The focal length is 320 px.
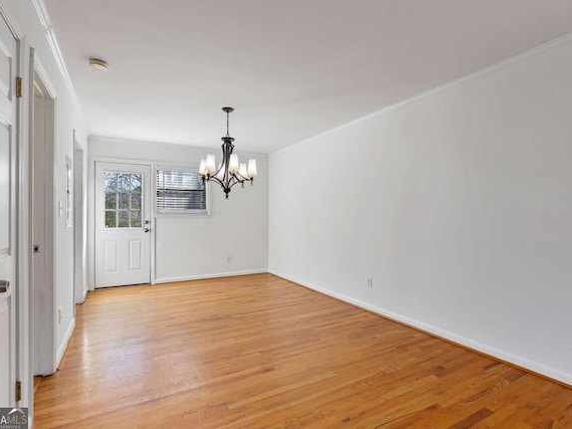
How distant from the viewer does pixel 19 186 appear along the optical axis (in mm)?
1601

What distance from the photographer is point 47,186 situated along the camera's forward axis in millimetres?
2403

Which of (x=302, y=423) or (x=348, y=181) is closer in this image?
(x=302, y=423)

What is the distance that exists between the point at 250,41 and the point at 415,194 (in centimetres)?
228

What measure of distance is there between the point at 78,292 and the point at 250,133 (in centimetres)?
322

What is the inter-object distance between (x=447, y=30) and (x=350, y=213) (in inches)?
99.6

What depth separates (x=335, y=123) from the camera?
4.39m

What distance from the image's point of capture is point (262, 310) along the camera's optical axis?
402cm

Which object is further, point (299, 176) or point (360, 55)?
point (299, 176)

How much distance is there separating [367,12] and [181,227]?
15.2 feet

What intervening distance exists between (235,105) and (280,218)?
2823 millimetres

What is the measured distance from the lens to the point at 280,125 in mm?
4453

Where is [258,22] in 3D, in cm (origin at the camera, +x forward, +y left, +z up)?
(213, 18, 128)

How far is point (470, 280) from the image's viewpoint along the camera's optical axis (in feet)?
9.66

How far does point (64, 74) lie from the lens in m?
2.83

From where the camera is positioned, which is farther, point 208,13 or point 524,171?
point 524,171

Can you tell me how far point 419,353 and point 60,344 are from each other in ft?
10.2

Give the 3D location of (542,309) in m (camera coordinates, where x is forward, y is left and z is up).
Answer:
(2.46, -1.97, -0.73)

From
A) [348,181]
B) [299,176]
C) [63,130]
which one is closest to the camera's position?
[63,130]

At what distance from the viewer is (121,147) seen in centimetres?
528

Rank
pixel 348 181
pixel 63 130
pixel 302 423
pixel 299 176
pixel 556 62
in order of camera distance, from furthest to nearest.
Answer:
pixel 299 176
pixel 348 181
pixel 63 130
pixel 556 62
pixel 302 423

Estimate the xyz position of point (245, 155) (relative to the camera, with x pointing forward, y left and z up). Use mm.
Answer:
(6268, 789, 1164)

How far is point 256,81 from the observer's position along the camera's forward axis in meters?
3.03
